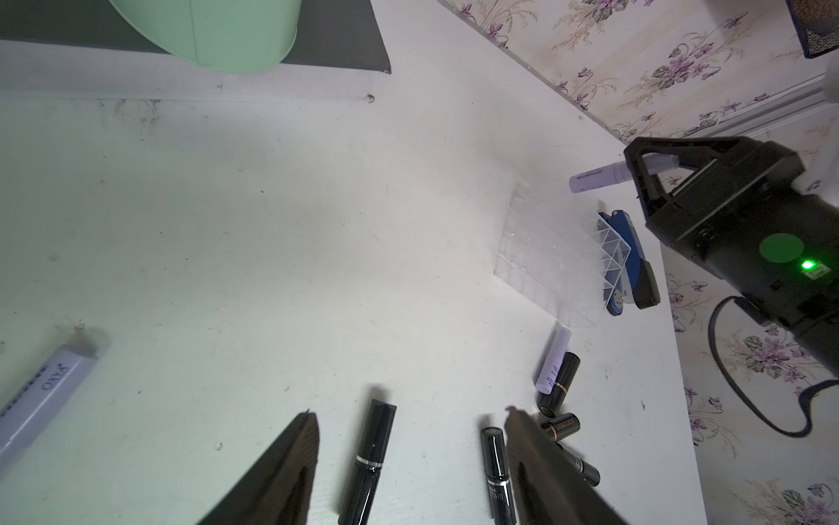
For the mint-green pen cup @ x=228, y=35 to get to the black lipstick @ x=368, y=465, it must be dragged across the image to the right.
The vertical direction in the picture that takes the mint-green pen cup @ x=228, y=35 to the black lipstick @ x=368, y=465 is down.
